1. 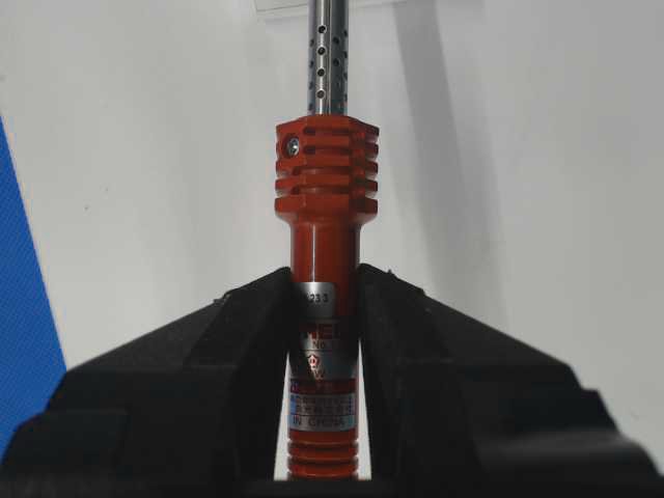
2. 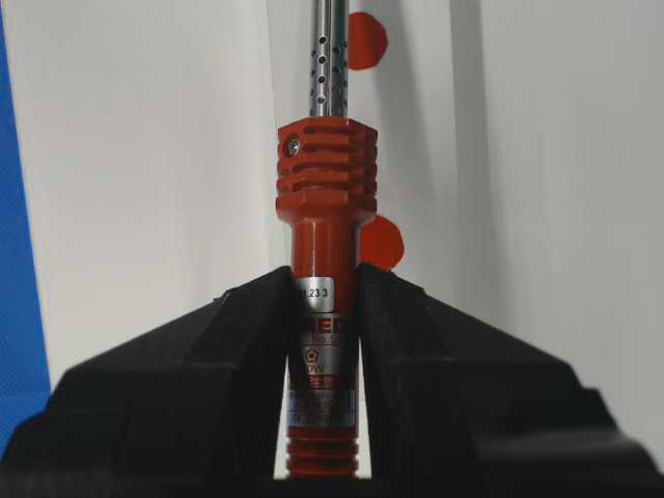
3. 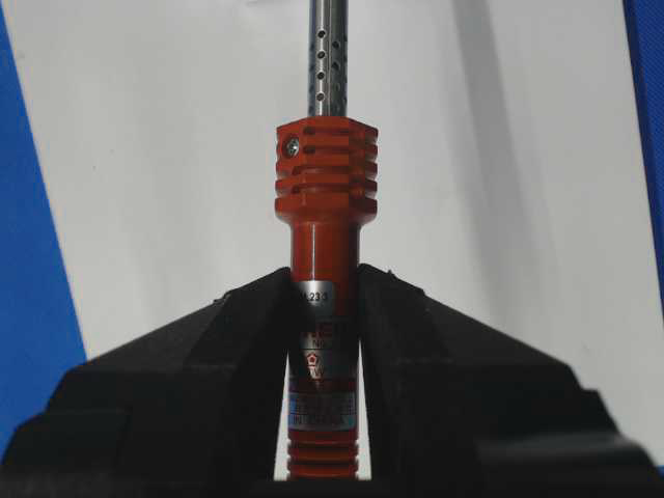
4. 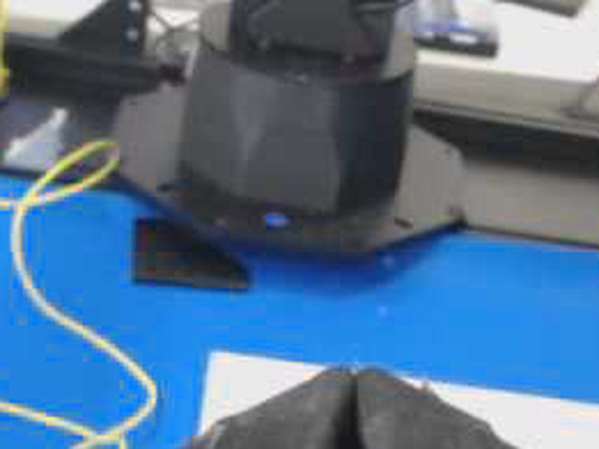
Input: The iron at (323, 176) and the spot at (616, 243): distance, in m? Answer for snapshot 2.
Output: 0.124 metres
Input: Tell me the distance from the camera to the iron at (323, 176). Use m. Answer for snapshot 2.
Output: 0.153 metres
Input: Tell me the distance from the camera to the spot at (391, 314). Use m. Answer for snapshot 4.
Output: 0.724 metres
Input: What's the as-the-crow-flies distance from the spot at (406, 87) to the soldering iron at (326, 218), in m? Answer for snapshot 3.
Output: 0.116 metres
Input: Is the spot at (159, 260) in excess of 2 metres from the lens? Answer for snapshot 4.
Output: no
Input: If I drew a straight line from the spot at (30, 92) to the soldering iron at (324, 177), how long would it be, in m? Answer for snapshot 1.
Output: 0.114 metres
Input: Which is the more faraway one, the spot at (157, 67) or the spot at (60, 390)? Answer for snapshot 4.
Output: the spot at (157, 67)
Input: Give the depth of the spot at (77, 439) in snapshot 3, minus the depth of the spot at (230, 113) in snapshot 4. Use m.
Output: -0.642 metres
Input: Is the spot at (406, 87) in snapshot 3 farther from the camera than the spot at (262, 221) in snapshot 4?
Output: no
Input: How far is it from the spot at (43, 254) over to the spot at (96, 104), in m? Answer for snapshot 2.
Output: 0.054 metres
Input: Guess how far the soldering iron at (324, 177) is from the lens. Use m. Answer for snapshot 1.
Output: 0.153 metres
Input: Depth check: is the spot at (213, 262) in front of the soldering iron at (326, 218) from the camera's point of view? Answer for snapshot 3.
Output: no
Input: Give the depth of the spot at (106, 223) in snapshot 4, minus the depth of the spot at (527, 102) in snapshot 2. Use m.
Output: 0.542 metres
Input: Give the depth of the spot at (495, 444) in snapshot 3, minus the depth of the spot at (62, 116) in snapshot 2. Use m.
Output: -0.154 metres
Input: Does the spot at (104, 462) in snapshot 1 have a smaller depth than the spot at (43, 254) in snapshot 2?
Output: yes
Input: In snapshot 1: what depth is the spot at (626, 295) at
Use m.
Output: 0.230 metres
